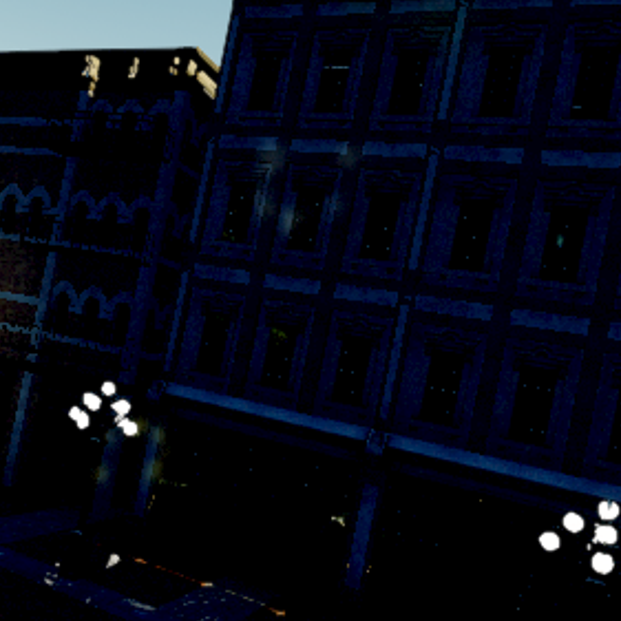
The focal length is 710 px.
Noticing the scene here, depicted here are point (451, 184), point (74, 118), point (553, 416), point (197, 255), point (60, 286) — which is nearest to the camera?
point (553, 416)

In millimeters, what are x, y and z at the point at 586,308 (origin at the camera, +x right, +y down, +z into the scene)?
(4763, -11, 13407)

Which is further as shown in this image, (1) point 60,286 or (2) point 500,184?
(1) point 60,286

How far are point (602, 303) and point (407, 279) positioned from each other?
3392mm

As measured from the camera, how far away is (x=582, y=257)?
13.7 m

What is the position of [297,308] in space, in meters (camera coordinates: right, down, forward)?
(-0.36, -0.03, 15.25)

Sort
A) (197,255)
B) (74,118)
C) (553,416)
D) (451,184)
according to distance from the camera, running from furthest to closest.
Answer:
(74,118) > (197,255) > (451,184) > (553,416)

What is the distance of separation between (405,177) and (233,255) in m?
4.03

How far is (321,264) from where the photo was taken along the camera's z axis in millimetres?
15218

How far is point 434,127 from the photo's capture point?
14.7 m

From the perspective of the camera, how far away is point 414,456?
45.2ft

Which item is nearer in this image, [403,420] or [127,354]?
[403,420]

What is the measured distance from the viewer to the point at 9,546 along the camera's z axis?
524 inches

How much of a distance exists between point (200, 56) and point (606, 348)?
37.7 feet

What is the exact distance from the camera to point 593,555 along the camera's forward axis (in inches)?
406

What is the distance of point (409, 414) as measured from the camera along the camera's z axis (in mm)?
14253

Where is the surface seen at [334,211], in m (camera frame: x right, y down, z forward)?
(0.41, -2.06, 15.08)

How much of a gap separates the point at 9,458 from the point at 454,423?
38.1 ft

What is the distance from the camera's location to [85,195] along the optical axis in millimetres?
18439

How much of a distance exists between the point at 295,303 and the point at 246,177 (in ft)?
10.3

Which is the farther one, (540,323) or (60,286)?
(60,286)

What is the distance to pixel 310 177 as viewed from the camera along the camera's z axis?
1548 cm

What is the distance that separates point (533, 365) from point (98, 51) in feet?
43.8
